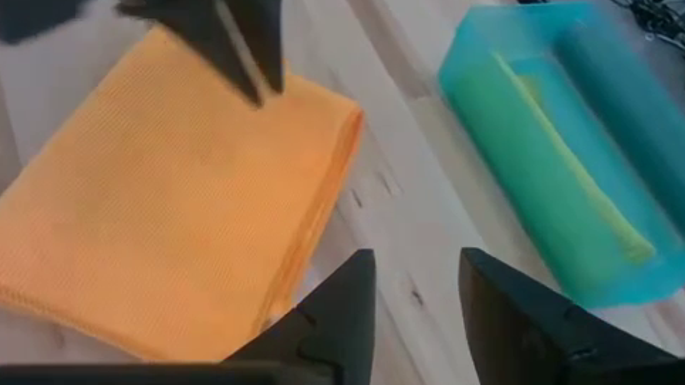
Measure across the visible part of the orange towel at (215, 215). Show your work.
Physical span ~ 15.7 cm
Edge pixels: (41, 153), (312, 250)
Span in the image = sqrt((312 - 41)**2 + (250 - 153)**2) = 288 px
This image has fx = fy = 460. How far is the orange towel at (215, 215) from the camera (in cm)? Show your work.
Depth = focal length * physical span / span in the image = 460 * 15.7 / 288 = 25.1 cm
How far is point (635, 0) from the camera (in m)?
2.636
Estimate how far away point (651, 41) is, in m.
2.499
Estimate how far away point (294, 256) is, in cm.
27.7
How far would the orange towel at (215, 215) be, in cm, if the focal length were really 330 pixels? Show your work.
Depth = focal length * physical span / span in the image = 330 * 15.7 / 288 = 18.0 cm
